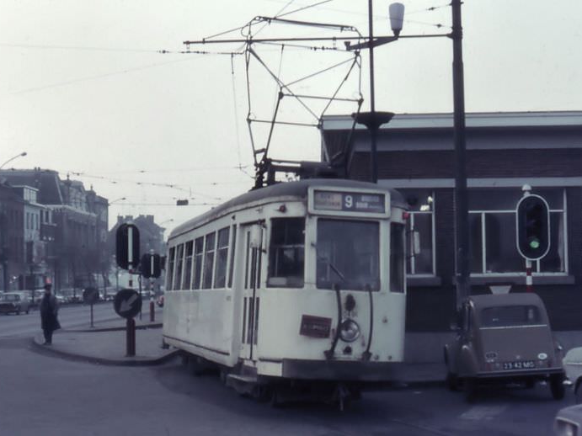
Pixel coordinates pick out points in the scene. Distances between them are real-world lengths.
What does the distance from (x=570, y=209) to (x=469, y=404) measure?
27.1 feet

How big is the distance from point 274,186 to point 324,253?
4.09ft

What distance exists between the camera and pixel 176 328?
2062cm

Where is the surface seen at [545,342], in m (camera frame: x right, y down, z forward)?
(3.99, 1.96, 15.85)

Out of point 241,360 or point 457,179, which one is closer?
point 241,360

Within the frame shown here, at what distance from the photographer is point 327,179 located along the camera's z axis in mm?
13630

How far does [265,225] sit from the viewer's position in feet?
45.2

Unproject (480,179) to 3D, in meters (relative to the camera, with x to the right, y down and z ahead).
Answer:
(4.17, -0.84, 22.26)

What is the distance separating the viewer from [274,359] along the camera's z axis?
1317cm

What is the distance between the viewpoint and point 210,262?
1707 centimetres

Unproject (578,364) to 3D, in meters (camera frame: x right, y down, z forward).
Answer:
(3.57, 1.82, 12.56)

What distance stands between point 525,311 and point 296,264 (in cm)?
471

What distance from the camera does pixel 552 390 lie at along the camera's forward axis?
15.9 metres

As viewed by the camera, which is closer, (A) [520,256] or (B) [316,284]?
(B) [316,284]

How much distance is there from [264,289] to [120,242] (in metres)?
10.8

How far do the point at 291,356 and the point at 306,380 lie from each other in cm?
38

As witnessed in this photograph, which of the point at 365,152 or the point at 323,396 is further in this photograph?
the point at 365,152

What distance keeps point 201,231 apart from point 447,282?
6584 millimetres

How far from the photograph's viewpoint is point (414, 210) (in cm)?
2228

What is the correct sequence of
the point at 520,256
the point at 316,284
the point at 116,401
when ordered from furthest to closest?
the point at 520,256, the point at 116,401, the point at 316,284

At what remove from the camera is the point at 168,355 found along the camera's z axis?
23565 mm

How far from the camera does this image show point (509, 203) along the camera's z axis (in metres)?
22.6

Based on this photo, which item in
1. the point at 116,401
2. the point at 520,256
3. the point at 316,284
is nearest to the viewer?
the point at 316,284
